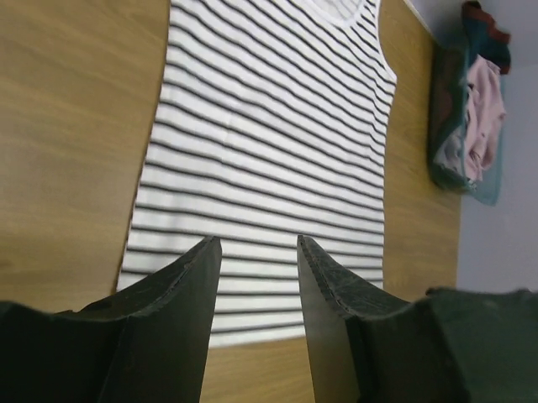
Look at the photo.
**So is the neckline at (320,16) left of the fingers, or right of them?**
right

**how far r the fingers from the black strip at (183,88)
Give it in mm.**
approx. 199 mm

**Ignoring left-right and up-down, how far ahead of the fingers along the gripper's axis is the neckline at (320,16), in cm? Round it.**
approx. 36 cm

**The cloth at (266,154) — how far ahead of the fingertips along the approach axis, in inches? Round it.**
approx. 7 in

